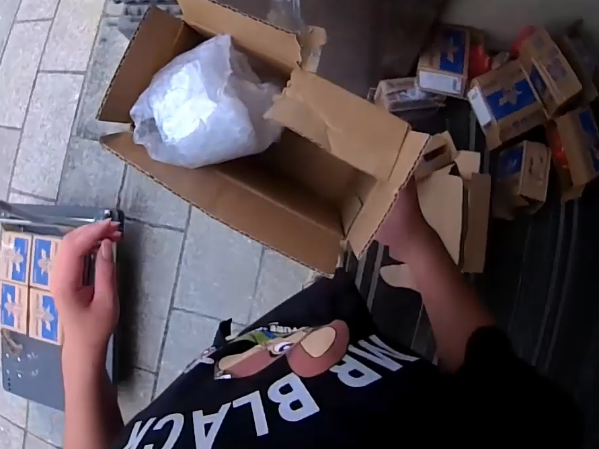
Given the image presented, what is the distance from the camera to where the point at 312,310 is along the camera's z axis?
74.3cm

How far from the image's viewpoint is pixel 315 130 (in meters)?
0.288

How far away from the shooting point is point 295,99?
0.291 meters

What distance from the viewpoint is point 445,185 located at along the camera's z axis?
3.615ft

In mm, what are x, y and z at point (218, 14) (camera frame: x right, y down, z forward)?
(-55, -156, 279)

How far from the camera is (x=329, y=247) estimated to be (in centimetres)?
30.7

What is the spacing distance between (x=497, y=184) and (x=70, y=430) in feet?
3.956

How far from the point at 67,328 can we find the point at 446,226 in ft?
3.103

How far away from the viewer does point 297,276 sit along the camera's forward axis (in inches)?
60.21

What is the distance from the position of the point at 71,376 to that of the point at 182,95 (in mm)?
320

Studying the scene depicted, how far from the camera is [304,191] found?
1.465 feet

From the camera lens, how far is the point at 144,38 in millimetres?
257

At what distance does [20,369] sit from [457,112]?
77.51 inches

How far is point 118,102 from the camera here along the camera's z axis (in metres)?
0.265

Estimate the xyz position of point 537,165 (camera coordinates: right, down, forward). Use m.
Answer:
(0.690, -0.129, 1.032)

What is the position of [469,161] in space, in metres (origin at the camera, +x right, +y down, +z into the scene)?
(0.468, -0.149, 1.052)

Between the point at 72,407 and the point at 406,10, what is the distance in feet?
3.279
